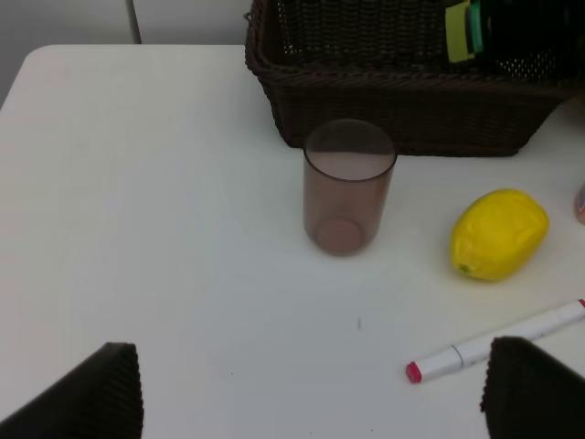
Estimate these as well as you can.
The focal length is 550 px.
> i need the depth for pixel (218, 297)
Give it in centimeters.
42.7 cm.
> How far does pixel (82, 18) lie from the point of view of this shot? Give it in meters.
0.652 m.
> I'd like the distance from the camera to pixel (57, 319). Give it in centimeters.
41.2 cm.
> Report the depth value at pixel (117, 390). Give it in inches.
4.2 in.
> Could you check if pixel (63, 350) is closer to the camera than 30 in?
Yes.
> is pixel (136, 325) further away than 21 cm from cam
Yes.
